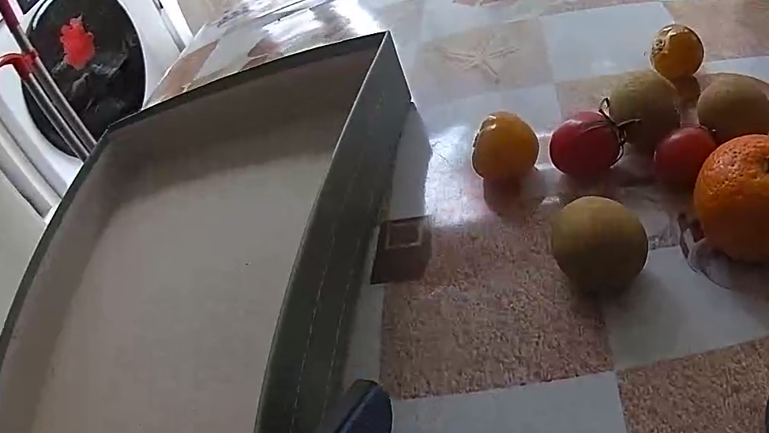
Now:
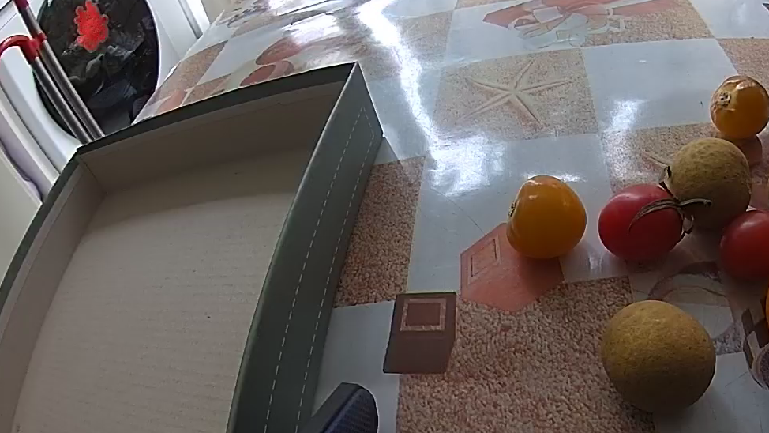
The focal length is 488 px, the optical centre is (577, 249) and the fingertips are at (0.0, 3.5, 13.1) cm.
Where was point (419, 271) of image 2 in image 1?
[400, 202]
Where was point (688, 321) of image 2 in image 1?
[620, 208]
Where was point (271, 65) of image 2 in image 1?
[264, 55]
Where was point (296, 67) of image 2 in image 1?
[291, 52]
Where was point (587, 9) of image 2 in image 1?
out of view
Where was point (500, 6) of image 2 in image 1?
out of view
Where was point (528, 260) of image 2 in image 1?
[491, 183]
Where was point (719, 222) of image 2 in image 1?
[652, 140]
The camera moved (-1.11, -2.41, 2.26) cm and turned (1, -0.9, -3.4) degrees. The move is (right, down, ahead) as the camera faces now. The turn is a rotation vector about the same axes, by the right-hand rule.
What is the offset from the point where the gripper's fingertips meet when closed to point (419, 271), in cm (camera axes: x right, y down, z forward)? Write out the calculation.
Same point in image 1: (400, 202)
Lens distortion: small
Without the rotation = (400, 202) rotated by (-1, 0.9, 3.4) degrees = (412, 201)
Parallax in y = 201 − 271 = -70 px
Pixels from centre = 201 − 249 = -48 px
Depth = (focal length × move down − pixels from centre × move ahead) ÷ parallax = (488 × (-2.41) − (-48) × 2.26) ÷ (-70) = (-1176.08 − (-108.48)) ÷ (-70) = -1067.6 ÷ (-70) = 15.3 cm
Right of the camera = (x − centre x) × depth ÷ focal length = (419 − 577) × 15.3 ÷ 488 = -5.0 cm
Down from the camera = (y − centre y) × depth ÷ focal length = (271 − 249) × 15.3 ÷ 488 = 0.7 cm
Offset = (right, down, depth) − fingertips = (-5.0, 0.7, 15.3) − (0.0, 3.5, 13.1) = (-5.0, -2.8, 2.2) cm
Is that point where the fingertips would close? no
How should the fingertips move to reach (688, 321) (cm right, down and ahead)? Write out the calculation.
Same point in image 1: (620, 208)
Lens distortion: small
Without the rotation = (620, 208) rotated by (-1, 0.9, 3.4) degrees = (630, 219)
Parallax in y = 219 − 321 = -102 px
Pixels from centre = 219 − 249 = -30 px
Depth = (focal length × move down − pixels from centre × move ahead) ÷ parallax = (488 × (-2.41) − (-30) × 2.26) ÷ (-102) = (-1176.08 − (-67.8)) ÷ (-102) = -1108.28 ÷ (-102) = 10.9 cm
Right of the camera = (x − centre x) × depth ÷ focal length = (688 − 577) × 10.9 ÷ 488 = 2.5 cm
Down from the camera = (y − centre y) × depth ÷ focal length = (321 − 249) × 10.9 ÷ 488 = 1.6 cm
Offset = (right, down, depth) − fingertips = (2.5, 1.6, 10.9) − (0.0, 3.5, 13.1) = (2.5, -1.9, -2.2) cm
Is that point where the fingertips would close? no
